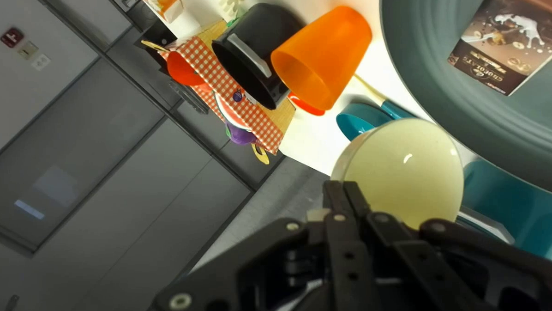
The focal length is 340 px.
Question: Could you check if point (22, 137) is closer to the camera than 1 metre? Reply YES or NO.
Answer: NO.

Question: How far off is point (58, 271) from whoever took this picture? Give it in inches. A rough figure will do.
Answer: 108 inches.

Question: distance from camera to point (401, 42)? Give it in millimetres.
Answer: 273 millimetres.

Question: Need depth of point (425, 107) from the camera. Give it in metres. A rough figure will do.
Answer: 0.30 metres.

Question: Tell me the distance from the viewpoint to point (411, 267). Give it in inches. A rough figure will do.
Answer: 4 inches.

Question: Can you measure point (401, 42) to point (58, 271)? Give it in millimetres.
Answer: 3276 millimetres.

